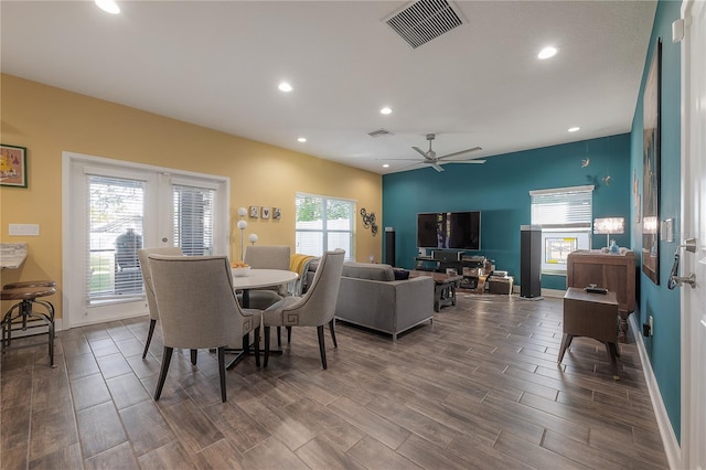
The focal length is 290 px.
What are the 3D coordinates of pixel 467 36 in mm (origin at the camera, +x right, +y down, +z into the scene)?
(949, -1646, 2396)

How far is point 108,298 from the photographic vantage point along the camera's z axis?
3.69 m

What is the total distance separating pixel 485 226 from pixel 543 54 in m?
3.99

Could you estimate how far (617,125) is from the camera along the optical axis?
4.34m

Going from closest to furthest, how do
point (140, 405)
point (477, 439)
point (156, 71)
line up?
1. point (477, 439)
2. point (140, 405)
3. point (156, 71)

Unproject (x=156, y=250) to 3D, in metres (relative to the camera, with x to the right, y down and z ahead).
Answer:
(-1.95, 0.16, 2.85)

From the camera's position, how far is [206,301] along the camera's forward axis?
184cm

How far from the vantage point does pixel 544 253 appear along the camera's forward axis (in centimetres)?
556

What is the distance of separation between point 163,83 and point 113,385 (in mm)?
2998

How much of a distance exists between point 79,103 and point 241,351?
11.6ft

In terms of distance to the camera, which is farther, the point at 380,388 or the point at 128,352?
the point at 128,352

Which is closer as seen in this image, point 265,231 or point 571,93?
point 571,93

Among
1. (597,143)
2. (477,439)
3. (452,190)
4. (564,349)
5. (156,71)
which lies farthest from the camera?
(452,190)

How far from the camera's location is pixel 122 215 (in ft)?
12.5

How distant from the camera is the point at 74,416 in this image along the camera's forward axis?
1.75 metres

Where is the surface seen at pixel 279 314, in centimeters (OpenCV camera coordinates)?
(-60, 65, 235)

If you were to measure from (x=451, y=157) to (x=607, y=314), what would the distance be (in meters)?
3.77

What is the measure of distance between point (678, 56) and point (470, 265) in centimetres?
492

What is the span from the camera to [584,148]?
199 inches

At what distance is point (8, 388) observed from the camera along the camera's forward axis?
2.02 metres

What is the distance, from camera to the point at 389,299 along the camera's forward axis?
303cm

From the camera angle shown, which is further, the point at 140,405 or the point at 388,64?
the point at 388,64

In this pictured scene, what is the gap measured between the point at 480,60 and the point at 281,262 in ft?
10.1
